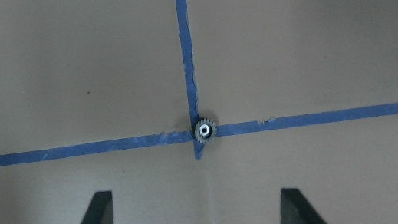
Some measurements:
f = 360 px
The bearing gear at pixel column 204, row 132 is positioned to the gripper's right.
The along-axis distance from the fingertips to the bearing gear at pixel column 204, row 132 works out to 15.9 cm.
